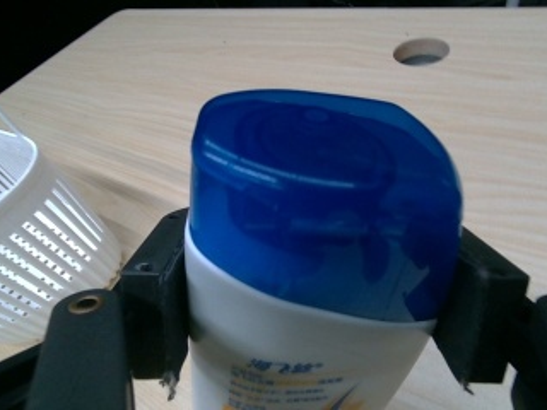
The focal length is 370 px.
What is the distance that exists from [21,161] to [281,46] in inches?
11.46

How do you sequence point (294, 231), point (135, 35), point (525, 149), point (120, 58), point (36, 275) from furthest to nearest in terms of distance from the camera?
point (135, 35), point (120, 58), point (525, 149), point (36, 275), point (294, 231)

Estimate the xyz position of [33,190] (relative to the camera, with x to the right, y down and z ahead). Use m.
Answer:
(-0.127, -0.008, 0.194)

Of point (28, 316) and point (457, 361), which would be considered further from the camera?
point (28, 316)

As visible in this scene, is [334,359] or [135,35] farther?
[135,35]

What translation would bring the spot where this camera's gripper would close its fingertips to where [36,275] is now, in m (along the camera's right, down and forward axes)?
(-0.143, 0.034, 0.098)

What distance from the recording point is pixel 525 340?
2.60 inches

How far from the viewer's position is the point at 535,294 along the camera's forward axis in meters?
0.190

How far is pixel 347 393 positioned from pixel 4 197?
18.4 centimetres

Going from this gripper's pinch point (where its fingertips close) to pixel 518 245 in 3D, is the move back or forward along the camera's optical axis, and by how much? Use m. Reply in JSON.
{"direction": "forward", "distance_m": 0.096}

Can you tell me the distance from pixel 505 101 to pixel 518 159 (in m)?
0.062

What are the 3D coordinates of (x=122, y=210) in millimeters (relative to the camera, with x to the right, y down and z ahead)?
(-127, 5, 310)

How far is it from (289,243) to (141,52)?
20.92 inches

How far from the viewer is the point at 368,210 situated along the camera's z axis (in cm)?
6.0

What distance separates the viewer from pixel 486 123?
272 millimetres

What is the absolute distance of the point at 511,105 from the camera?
0.278 m

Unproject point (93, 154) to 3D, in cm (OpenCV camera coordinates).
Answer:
(-18.4, -5.2, 37.5)

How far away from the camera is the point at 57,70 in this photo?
0.543 m

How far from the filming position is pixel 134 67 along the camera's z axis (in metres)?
0.486

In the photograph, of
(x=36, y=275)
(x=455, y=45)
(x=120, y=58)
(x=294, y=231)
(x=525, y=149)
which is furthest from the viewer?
(x=120, y=58)

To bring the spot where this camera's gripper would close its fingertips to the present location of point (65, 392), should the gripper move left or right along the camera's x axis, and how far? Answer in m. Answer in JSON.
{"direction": "left", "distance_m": 0.034}

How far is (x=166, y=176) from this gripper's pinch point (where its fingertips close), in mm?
236

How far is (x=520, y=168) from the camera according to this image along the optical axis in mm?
241

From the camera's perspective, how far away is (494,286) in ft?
0.223

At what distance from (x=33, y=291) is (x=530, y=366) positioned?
23.8 centimetres

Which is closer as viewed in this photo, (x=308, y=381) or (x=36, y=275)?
(x=308, y=381)

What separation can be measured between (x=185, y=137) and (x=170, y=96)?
0.087 meters
